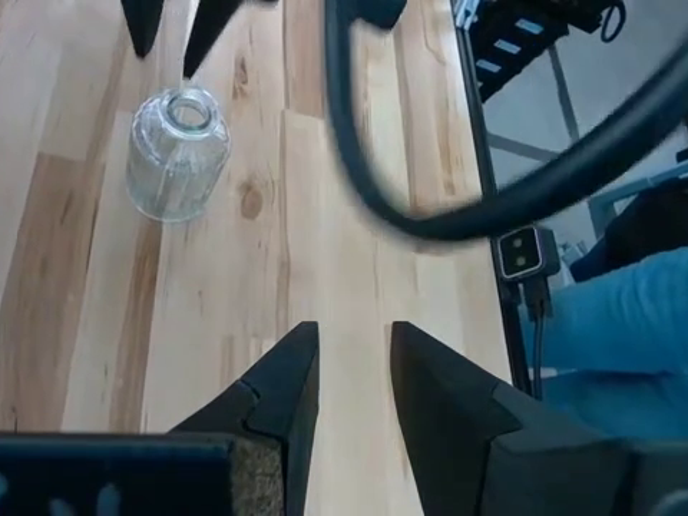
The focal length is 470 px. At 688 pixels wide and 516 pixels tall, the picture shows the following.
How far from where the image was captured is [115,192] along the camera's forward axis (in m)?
0.324

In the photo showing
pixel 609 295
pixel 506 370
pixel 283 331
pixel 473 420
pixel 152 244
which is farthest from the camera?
pixel 609 295

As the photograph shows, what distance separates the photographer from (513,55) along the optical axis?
0.761 m

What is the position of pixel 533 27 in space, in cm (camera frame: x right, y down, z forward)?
(28.5, -34.7, 71.5)

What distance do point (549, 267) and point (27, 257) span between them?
41.5 centimetres

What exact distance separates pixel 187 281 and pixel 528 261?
303 mm

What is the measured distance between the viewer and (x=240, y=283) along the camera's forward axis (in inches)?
13.59

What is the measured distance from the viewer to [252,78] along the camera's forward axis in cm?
41.7

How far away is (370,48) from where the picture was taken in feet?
1.655

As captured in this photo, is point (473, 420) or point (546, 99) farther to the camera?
point (546, 99)

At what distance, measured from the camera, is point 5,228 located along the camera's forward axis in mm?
283

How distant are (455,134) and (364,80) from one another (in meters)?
0.116

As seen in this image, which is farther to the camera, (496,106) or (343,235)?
(496,106)

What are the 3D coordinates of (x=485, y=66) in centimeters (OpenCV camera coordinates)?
(23.2, -31.7, 78.2)

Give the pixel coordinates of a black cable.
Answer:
(476, 220)

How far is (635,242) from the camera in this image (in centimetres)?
110.7

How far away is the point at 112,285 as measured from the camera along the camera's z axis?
0.302 m

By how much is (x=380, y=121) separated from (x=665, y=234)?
96.3cm

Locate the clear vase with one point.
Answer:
(179, 149)
